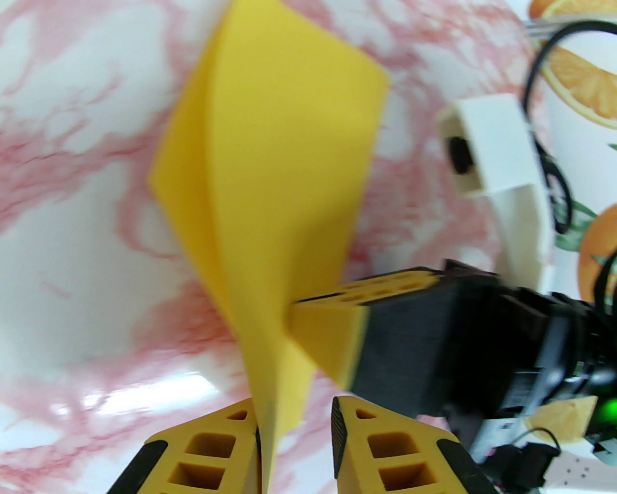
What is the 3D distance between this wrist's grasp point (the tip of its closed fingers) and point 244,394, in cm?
5.4

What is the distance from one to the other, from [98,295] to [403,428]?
0.350 feet

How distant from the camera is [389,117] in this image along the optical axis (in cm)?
17.0

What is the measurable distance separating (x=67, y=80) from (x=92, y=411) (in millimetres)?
128

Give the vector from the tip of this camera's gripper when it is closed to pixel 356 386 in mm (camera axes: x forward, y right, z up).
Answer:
(22, 27, -6)

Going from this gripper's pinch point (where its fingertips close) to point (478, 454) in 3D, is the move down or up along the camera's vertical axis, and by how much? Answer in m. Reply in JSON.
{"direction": "down", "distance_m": 0.032}

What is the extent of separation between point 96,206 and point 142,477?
88 millimetres

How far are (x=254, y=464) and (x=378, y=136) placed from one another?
0.529 feet

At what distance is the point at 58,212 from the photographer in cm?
8.9

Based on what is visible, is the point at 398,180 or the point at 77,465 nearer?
the point at 77,465

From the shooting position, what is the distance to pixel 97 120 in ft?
0.302

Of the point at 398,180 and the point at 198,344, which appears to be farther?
the point at 398,180

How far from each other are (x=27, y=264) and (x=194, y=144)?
7.8 cm

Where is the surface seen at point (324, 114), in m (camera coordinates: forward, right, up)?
(0.142, 0.012, 0.062)

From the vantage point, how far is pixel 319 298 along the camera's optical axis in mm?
139

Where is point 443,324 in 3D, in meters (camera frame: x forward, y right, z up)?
(0.108, 0.053, -0.028)

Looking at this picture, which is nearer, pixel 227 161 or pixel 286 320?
pixel 227 161

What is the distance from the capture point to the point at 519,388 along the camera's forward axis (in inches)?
3.21

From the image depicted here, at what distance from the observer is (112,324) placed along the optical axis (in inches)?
4.07

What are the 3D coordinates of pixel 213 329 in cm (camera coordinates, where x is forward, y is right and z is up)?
(12.6, -3.4, -3.3)

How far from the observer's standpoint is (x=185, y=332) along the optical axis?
4.73 inches

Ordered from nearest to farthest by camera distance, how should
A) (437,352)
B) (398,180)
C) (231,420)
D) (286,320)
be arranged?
1. (231,420)
2. (437,352)
3. (286,320)
4. (398,180)

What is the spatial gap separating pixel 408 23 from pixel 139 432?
0.940 feet

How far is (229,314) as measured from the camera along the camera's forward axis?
5.07 inches

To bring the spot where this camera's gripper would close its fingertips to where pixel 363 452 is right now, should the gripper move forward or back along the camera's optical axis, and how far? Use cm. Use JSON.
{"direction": "back", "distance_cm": 3.1}

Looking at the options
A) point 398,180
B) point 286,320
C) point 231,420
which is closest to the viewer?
point 231,420

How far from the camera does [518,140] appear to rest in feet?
0.339
